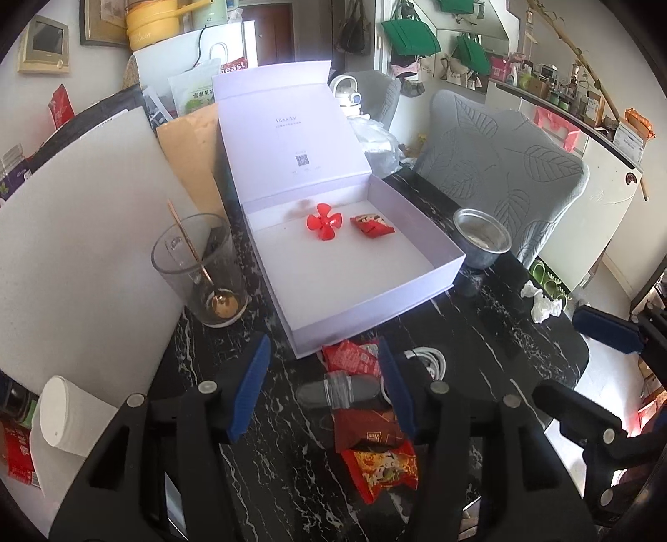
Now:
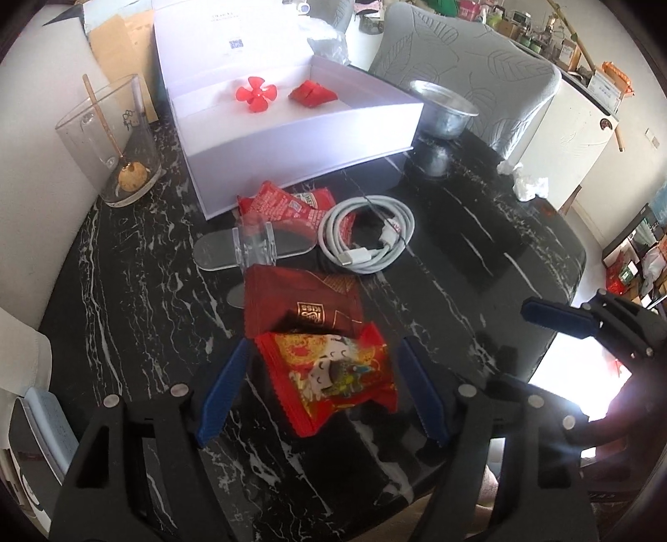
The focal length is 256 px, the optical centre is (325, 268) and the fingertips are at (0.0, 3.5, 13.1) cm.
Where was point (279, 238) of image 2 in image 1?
[355, 385]
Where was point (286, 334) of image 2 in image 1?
[360, 452]
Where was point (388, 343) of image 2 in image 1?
[416, 454]
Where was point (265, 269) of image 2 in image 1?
[348, 411]
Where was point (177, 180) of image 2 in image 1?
[264, 312]
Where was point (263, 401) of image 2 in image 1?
[338, 482]
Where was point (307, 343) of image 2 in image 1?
[373, 458]
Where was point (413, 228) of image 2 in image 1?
[444, 371]
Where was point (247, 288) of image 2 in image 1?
[337, 424]
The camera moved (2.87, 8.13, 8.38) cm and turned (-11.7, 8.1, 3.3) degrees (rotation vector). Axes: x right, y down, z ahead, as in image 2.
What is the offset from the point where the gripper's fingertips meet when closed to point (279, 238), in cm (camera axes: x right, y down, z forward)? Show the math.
Same point in image 1: (355, 385)
Lens distortion: too large to triangulate
Estimated depth ≈ 15.4 cm
Right of the camera = (x − centre x) × depth ÷ focal length = (279 − 325) × 15.4 ÷ 256 = -2.8 cm
Down from the camera = (y − centre y) × depth ÷ focal length = (238 − 268) × 15.4 ÷ 256 = -1.8 cm
Offset = (right, down, depth) − fingertips = (-2.8, -1.8, 15.4) − (0.0, 3.5, 13.1) = (-2.8, -5.3, 2.3) cm
Between the fingers? no
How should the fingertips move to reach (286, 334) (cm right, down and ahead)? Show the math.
Same point in image 1: (360, 452)
Lens distortion: too large to triangulate
Estimated depth ≈ 11.6 cm
Right of the camera = (x − centre x) × depth ÷ focal length = (286 − 325) × 11.6 ÷ 256 = -1.8 cm
Down from the camera = (y − centre y) × depth ÷ focal length = (334 − 268) × 11.6 ÷ 256 = 3.0 cm
Offset = (right, down, depth) − fingertips = (-1.8, 3.0, 11.6) − (0.0, 3.5, 13.1) = (-1.8, -0.5, -1.5) cm
Between the fingers? yes
